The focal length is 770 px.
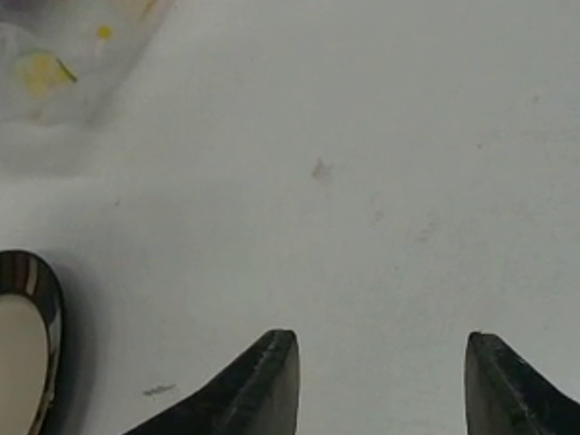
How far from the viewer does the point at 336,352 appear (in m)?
0.410

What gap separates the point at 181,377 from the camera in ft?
1.554

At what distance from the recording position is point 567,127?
37.9 centimetres

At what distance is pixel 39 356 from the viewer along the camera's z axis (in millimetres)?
554

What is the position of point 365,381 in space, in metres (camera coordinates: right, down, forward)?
(0.039, 0.084, 0.390)

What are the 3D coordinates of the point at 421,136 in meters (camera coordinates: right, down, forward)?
(0.077, -0.046, 0.438)

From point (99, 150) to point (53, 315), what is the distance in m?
0.154

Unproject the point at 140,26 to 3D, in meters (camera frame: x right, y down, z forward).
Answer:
(-0.123, -0.160, 0.663)

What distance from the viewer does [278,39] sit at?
558 mm

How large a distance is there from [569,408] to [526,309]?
0.271m

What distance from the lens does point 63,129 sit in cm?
68.9

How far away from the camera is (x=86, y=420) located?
510 mm

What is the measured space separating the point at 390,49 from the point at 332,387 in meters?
0.216

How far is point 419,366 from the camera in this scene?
375mm

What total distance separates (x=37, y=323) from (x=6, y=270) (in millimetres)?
62

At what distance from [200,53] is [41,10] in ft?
0.574

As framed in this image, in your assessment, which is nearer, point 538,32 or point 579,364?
point 579,364

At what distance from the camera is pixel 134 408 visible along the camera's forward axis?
48.7cm

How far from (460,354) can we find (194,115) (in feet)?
0.982

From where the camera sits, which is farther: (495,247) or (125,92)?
(125,92)

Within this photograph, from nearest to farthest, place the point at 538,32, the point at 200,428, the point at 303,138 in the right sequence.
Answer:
1. the point at 200,428
2. the point at 538,32
3. the point at 303,138

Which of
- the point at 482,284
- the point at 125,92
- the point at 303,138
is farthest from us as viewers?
the point at 125,92
